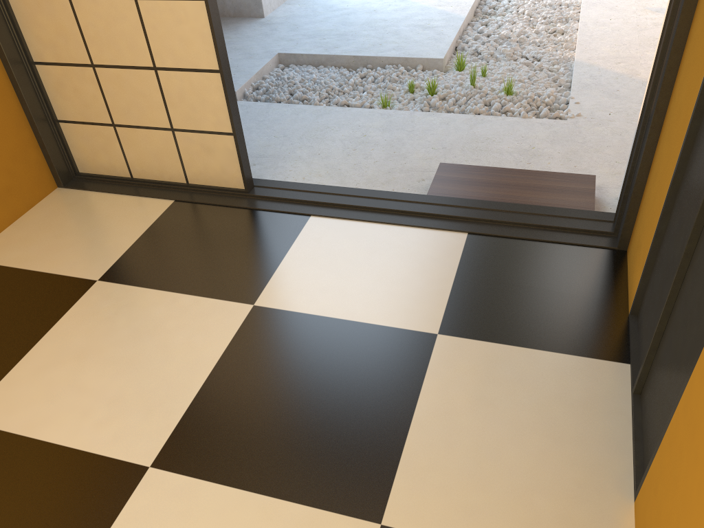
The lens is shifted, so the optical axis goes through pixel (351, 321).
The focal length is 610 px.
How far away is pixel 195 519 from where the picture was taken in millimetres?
1547

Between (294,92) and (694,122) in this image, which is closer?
(694,122)

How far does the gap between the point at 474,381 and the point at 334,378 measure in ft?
1.40

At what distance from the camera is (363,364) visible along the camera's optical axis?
6.25 ft

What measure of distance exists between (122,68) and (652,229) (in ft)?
6.92

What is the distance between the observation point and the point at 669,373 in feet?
4.72

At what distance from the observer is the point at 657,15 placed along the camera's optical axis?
4.54 m

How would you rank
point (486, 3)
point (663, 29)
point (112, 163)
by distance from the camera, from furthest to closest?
point (486, 3)
point (112, 163)
point (663, 29)

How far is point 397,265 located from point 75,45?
1.61 meters

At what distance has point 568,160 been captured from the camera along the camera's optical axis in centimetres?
303

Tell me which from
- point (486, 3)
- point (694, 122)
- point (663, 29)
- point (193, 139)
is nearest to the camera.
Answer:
point (694, 122)

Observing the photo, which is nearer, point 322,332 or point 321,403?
point 321,403

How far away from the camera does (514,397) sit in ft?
5.79

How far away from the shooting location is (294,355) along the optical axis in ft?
6.43

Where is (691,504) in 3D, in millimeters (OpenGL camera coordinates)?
(593, -320, -1058)

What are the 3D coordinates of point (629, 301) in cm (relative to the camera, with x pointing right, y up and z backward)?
(92, 7, -202)

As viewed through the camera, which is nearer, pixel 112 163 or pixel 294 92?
pixel 112 163

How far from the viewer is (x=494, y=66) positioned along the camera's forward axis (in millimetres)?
4086

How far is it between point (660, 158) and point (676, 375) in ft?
2.71

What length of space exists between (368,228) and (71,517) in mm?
1489

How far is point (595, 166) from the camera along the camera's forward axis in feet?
9.74

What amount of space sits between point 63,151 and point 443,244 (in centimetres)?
186

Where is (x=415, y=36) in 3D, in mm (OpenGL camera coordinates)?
(461, 2069, -4403)
